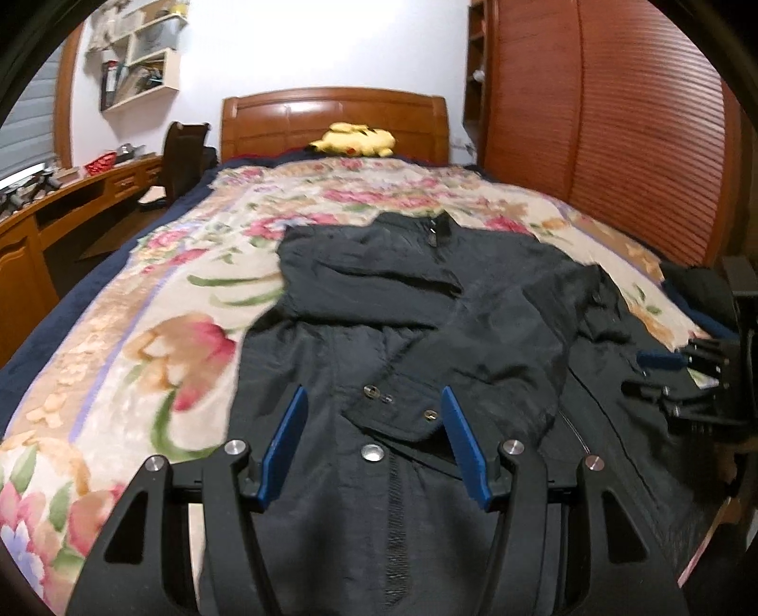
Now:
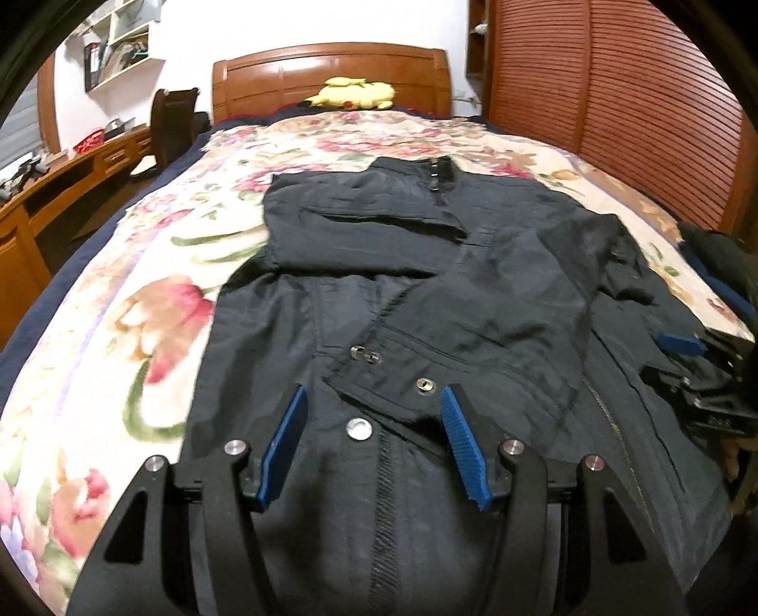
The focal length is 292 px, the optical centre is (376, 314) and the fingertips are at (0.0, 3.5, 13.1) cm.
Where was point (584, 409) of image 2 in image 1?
[559, 435]
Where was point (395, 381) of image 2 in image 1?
[405, 415]
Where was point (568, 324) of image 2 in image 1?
[547, 365]
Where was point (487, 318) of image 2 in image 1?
[478, 363]
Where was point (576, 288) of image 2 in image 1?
[555, 335]
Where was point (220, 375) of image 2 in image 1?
[253, 407]
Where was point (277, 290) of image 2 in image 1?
[297, 336]
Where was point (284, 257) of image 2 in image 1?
[302, 307]
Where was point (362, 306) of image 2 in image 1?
[372, 353]
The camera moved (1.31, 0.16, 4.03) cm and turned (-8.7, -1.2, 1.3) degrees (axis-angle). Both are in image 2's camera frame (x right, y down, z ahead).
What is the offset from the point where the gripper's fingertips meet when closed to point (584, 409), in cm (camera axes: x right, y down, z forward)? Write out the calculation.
Same point in image 1: (559, 435)
Lens distortion: too large to triangulate
Estimated depth ≈ 13.7 cm
Right of the camera ≈ 12.6 cm
Down from the camera ≈ 5.8 cm
Offset = (right, down, depth) - fingertips = (12.6, 5.8, 13.7) - (0.0, 3.5, 13.1) = (12.6, 2.3, 0.6) cm
Is that point where the fingertips would close? no
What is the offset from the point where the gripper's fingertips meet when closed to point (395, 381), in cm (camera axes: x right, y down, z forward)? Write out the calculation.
Same point in image 1: (405, 415)
Lens distortion: too large to triangulate
Estimated depth ≈ 16.6 cm
Right of the camera = (x - centre x) · depth / focal length = (395 - 376) · 16.6 / 292 = 1.1 cm
Down from the camera = (y - centre y) · depth / focal length = (381 - 314) · 16.6 / 292 = 3.8 cm
Offset = (right, down, depth) - fingertips = (1.1, 3.8, 16.6) - (0.0, 3.5, 13.1) = (1.1, 0.3, 3.5) cm
Is that point where the fingertips would close? no
